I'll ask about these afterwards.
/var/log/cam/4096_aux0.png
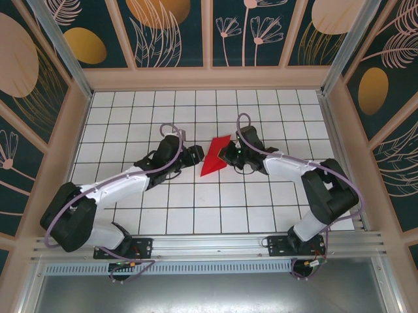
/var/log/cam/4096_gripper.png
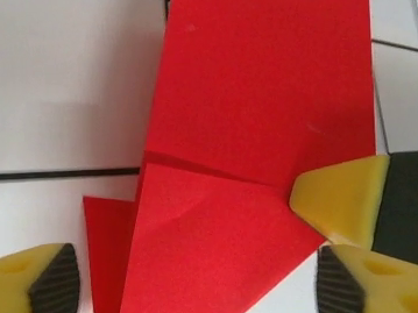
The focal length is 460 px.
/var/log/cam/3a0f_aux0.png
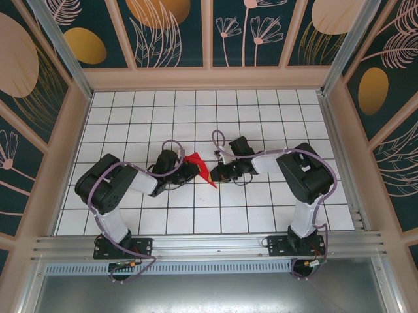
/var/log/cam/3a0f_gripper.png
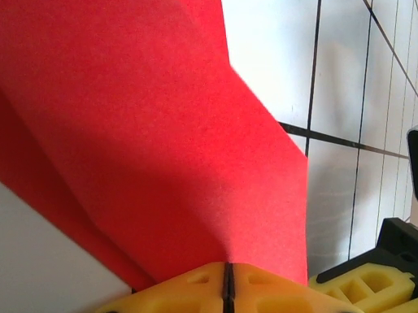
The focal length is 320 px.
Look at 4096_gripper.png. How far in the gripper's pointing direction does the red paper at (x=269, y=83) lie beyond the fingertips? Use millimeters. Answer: Around 120 mm forward.
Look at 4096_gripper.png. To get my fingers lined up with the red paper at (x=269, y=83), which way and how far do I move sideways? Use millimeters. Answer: About 33 mm right, I think.
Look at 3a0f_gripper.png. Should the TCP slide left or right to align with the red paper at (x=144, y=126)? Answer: Left, no doubt.
